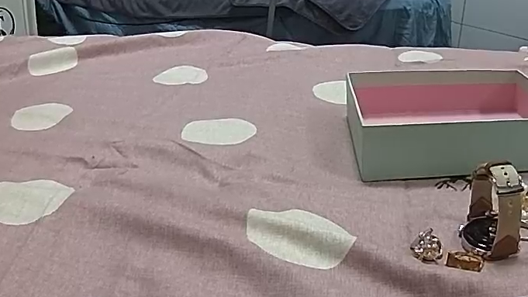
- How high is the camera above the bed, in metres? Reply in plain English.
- It's 0.186 m up.
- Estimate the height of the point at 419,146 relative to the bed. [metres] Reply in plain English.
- It's 0.029 m up.
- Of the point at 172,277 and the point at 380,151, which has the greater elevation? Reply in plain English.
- The point at 380,151 is higher.
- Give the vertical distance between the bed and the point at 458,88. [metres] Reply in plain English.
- Its height is 0.034 m.
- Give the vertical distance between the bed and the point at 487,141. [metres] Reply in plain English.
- It's 0.038 m up.
